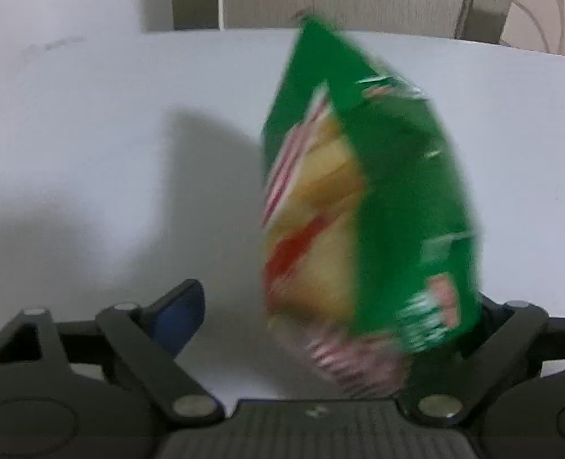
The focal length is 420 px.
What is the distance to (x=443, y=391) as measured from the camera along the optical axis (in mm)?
66

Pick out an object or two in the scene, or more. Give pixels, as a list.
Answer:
- green chip bag [369, 198]

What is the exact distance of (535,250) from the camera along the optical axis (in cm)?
18.7

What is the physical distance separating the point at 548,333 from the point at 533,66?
35.5 cm

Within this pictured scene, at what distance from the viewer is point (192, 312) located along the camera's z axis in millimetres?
125

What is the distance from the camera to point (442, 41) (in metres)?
0.342

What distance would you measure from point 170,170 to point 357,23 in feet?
1.007

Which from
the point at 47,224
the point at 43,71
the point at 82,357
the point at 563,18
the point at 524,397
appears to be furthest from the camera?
the point at 563,18

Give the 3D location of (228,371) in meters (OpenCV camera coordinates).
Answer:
(-0.020, 0.053, 0.149)

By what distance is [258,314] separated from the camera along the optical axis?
165 millimetres

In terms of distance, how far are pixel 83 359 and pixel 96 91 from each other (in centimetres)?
23.3

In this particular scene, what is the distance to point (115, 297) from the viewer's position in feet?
0.543

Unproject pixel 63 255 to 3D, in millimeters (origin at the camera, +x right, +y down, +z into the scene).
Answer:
(-103, 14, 177)

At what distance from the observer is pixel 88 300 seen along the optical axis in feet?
0.537

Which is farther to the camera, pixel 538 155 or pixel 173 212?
pixel 538 155

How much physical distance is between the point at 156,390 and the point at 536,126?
30.3 centimetres

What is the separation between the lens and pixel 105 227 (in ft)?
0.621

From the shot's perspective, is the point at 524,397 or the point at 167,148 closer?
the point at 524,397
